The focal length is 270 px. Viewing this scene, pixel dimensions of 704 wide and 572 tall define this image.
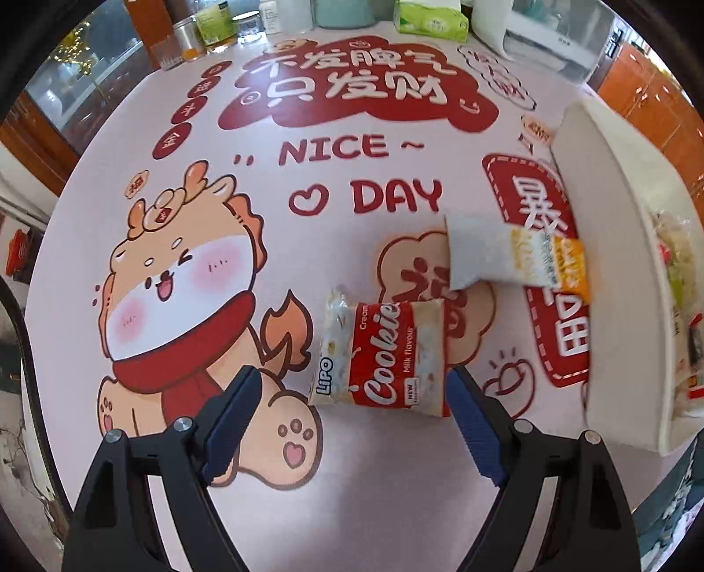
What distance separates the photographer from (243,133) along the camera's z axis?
214 mm

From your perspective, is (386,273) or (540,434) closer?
(540,434)

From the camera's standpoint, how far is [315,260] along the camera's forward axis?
0.564 feet

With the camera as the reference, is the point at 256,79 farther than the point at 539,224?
Yes

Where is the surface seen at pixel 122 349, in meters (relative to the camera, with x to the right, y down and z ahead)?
(-0.183, 0.041, 0.158)

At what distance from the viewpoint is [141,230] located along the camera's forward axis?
0.189m

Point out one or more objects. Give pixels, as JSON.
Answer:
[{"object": "white bin", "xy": [616, 264]}]

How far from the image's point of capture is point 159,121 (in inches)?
9.63

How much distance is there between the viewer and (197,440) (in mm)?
63

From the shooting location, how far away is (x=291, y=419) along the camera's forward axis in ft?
0.475

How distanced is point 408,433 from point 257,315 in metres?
0.116

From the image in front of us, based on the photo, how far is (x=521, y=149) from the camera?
0.663 feet

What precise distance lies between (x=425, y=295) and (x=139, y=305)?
0.705ft

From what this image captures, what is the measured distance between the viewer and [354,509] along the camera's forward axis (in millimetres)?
128

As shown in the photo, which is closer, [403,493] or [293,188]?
[403,493]

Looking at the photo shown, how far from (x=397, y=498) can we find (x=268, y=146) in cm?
28.5

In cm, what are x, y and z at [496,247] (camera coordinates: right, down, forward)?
(9.2, -3.2, 15.2)

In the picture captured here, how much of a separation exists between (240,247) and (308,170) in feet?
0.264
